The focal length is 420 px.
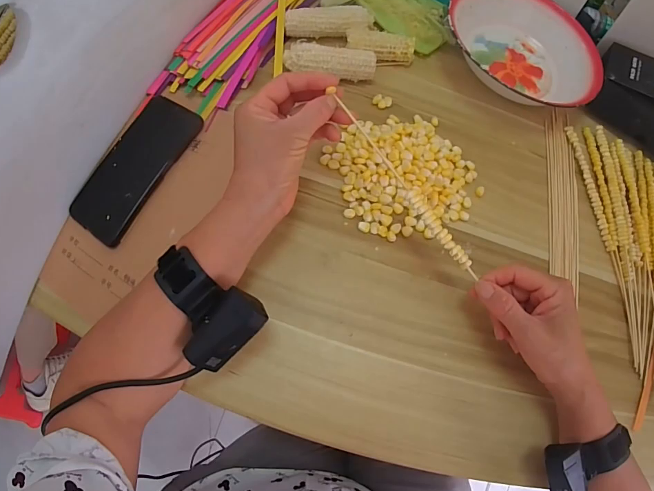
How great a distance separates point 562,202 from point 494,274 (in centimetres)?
16.0

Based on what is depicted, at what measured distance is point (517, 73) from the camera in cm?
47.0

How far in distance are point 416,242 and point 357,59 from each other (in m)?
0.21

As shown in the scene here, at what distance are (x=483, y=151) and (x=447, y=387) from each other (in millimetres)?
256

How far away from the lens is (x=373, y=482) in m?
0.44

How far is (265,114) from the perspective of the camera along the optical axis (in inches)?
13.05

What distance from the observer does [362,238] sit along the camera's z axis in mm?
396

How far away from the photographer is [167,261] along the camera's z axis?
315mm

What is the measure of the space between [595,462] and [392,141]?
0.37 metres

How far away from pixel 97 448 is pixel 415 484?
356 millimetres

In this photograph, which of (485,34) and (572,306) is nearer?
(572,306)

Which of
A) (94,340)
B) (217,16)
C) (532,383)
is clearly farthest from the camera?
(217,16)

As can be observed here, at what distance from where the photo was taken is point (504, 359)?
0.36m

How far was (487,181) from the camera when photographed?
1.391 feet

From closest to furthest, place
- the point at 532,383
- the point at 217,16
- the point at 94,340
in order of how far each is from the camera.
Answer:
the point at 94,340
the point at 532,383
the point at 217,16

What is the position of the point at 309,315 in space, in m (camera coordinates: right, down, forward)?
(-0.016, 0.061, 0.368)

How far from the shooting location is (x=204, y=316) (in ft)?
1.01

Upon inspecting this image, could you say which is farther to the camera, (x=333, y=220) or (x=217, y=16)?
(x=217, y=16)

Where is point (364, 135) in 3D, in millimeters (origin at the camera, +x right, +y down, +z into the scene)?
(36, -112, 421)

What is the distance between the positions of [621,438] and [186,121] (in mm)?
534

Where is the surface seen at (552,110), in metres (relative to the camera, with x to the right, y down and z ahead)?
(0.281, -0.172, 0.460)

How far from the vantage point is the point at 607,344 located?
0.37 meters
